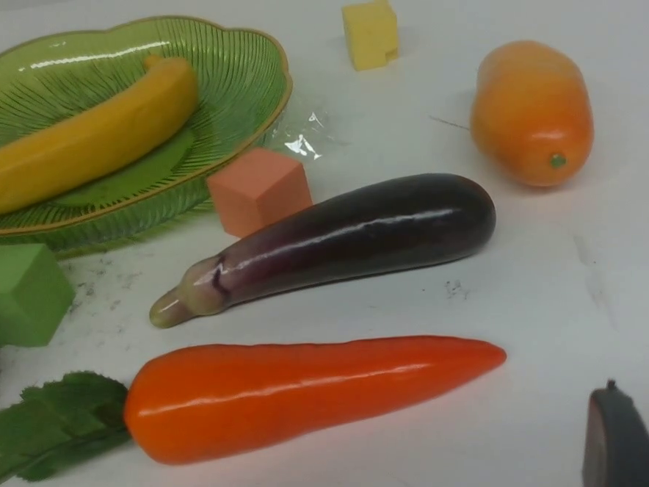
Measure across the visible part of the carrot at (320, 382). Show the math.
True span: about 14.9 cm
Edges: (124, 416), (504, 351)
Apparent span = sqrt((504 - 124)^2 + (416 - 351)^2) = 386 px
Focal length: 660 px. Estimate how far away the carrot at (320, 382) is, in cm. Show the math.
Distance from the camera = focal length * true span / apparent span = 660 * 14.9 / 386 = 25.5 cm
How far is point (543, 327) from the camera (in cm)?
30.0
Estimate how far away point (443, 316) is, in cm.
31.0
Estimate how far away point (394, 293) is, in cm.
32.3
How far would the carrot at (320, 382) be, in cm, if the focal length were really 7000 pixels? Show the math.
Distance from the camera = focal length * true span / apparent span = 7000 * 14.9 / 386 = 270.2 cm
